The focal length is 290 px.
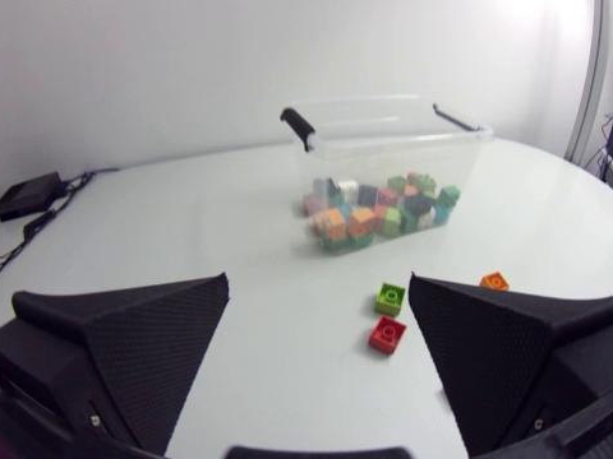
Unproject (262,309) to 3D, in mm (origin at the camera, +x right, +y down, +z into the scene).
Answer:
(-55, 99, 346)

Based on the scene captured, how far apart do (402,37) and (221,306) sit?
767mm

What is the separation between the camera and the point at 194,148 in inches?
27.18

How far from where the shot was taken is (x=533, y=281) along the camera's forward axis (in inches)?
13.59

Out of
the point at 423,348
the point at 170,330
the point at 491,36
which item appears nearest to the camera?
the point at 170,330

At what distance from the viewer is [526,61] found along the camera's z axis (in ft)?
2.17

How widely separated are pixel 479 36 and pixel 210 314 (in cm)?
95.3

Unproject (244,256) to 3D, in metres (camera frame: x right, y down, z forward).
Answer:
(-0.091, 0.041, 0.417)

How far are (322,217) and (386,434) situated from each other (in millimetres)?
280

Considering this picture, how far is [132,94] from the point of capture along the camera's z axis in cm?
55.9

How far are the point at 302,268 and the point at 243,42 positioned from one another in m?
0.52

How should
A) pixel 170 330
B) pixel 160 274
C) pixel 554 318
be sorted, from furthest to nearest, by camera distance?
pixel 160 274 → pixel 170 330 → pixel 554 318

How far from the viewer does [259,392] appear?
0.867 ft

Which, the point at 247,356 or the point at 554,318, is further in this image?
the point at 247,356

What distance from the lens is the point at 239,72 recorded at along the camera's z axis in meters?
0.59

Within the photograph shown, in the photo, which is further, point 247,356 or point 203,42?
point 203,42

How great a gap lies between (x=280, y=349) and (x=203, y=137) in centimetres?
57.2

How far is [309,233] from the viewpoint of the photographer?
453 mm

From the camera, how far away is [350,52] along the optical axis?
1.989 feet

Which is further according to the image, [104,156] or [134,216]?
[104,156]

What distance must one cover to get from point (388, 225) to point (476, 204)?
0.24 m

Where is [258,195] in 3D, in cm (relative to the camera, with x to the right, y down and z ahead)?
(-9.1, -6.4, 54.3)

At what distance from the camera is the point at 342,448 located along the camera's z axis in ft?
0.70
